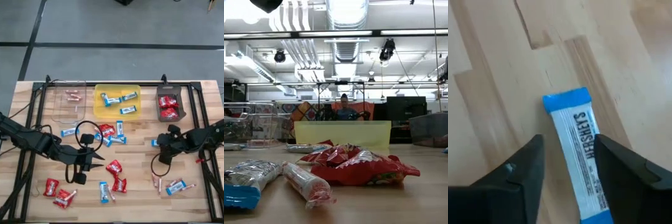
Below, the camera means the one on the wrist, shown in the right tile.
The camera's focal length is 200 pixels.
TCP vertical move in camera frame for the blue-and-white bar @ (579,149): down
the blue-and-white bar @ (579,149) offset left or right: right 0.005m
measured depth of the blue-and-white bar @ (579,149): 0.129m
